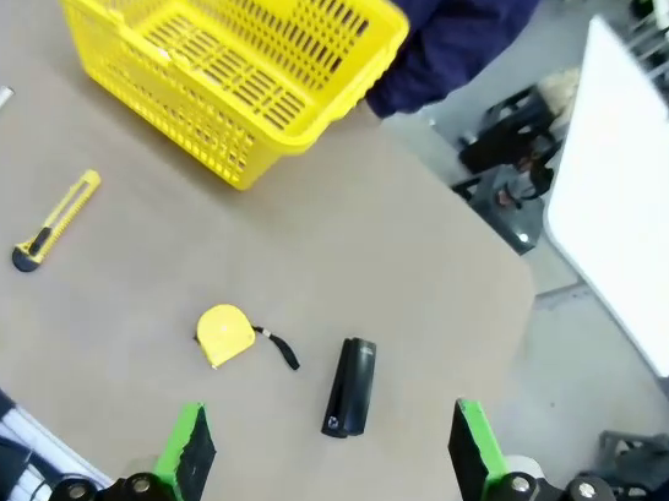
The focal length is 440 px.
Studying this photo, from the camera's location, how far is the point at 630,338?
2.828ft

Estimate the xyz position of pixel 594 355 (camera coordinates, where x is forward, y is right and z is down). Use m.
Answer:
(2.178, 1.486, 0.580)

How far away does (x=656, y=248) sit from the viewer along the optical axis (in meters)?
1.022

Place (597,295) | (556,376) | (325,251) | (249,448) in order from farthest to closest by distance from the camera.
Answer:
(556,376) → (597,295) → (325,251) → (249,448)

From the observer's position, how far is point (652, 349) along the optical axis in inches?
35.00

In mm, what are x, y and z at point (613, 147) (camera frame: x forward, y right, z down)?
(1037, 768, -292)

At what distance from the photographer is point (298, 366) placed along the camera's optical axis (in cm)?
50.0

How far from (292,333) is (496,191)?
45.78 inches

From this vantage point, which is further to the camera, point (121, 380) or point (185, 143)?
point (185, 143)

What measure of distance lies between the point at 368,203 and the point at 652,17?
5.597 metres

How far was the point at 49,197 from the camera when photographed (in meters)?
0.441

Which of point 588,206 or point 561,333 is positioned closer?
point 588,206

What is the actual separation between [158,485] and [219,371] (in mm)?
402

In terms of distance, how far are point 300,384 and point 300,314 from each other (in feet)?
0.274

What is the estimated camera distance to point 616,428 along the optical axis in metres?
2.125

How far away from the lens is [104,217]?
0.464m

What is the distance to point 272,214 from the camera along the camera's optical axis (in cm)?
54.9

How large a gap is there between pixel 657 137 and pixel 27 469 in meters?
1.908

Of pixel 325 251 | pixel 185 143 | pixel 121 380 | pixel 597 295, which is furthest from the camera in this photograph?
pixel 597 295

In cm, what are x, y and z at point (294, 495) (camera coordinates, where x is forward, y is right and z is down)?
(46.0, -4.5, 28.4)

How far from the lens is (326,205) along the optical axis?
1.913ft

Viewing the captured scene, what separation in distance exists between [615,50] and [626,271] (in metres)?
0.977

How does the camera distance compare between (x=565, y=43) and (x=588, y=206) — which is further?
(x=565, y=43)
